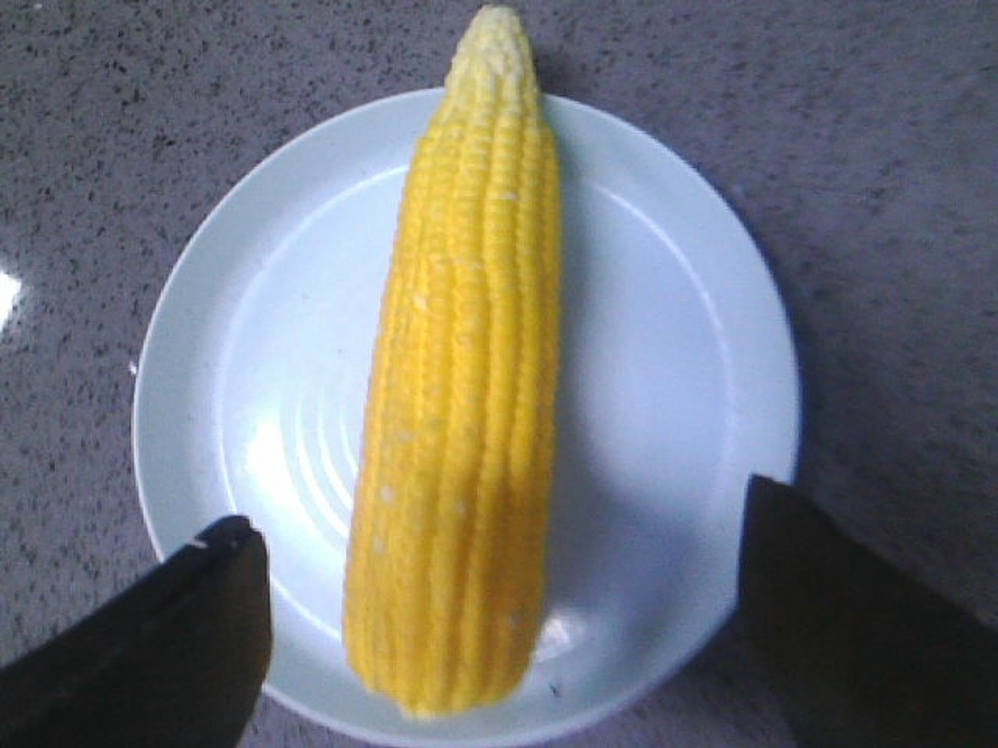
[request] Which is the closer one to the gripper tips, the corn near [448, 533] or the plate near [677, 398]?
[A] the corn
[B] the plate
[reply] A
